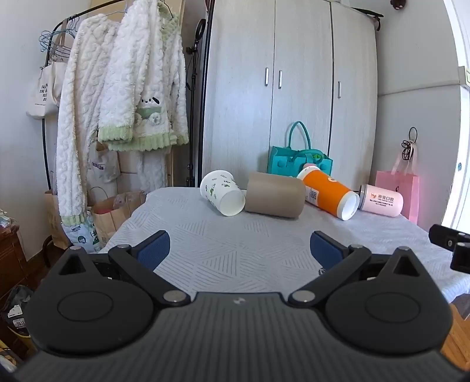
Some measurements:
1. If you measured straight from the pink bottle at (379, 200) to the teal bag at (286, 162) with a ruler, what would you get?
53.8 centimeters.
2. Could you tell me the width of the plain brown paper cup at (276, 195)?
7.2 centimeters.
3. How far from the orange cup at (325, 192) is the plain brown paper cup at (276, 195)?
11.6 centimeters.
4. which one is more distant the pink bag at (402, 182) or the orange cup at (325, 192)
The pink bag.
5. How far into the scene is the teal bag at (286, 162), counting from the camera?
91.9 centimeters.
